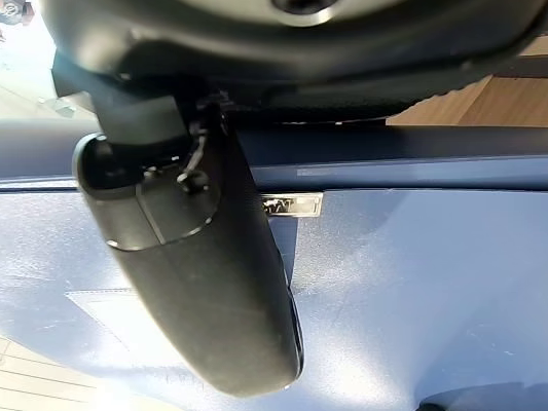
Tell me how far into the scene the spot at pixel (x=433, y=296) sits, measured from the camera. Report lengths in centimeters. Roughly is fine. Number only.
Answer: 12
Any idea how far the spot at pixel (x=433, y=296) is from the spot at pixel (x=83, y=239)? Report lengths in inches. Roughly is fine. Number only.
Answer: 5
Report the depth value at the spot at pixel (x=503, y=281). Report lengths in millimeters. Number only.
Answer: 112
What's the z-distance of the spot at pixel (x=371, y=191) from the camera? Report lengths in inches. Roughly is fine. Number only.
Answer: 3
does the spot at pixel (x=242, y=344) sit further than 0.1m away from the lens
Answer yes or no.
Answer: no
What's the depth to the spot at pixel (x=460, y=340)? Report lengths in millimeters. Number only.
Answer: 140
